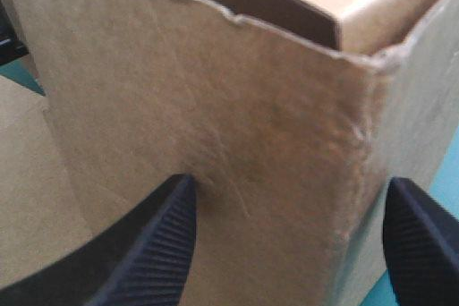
Tool tip up/down in camera frame to the box @ (x=287, y=51)	Up.
